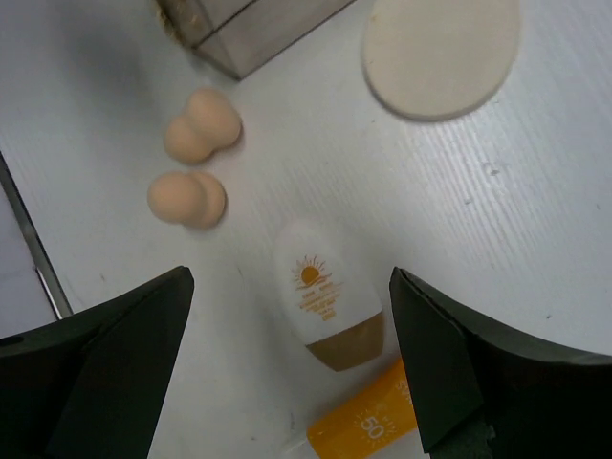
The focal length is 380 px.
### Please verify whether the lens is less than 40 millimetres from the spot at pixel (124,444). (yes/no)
no

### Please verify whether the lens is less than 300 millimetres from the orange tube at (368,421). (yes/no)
yes

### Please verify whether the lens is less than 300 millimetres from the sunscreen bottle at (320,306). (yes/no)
yes

